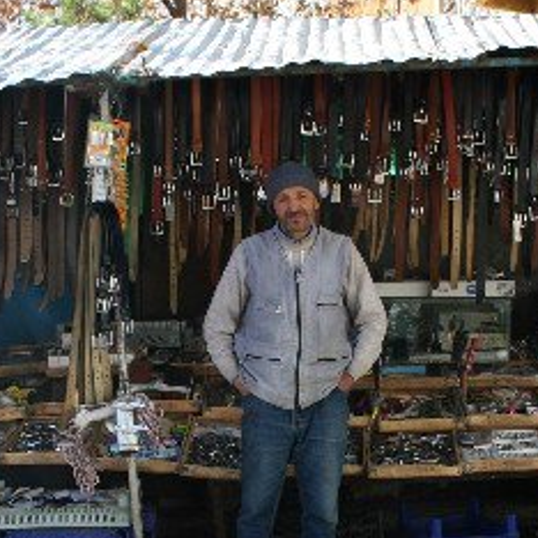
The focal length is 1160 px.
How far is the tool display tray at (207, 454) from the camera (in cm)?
562.5
